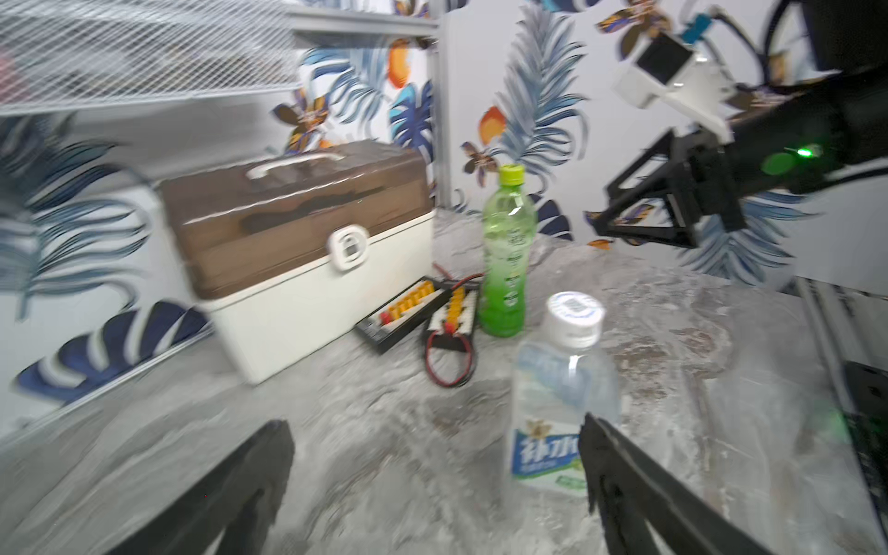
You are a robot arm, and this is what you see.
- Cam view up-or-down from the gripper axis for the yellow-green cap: up
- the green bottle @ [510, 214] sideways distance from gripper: right by 8.4 centimetres
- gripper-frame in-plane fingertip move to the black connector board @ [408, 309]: left by 4.3 centimetres, down by 17.7 centimetres
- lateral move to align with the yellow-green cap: right by 8.5 centimetres
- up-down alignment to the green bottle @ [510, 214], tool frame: down by 2.9 centimetres
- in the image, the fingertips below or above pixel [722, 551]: above
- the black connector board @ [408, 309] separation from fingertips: 36.7 centimetres
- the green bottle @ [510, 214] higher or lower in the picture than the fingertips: higher
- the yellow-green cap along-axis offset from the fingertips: 29.1 centimetres
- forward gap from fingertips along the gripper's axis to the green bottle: 28.2 centimetres
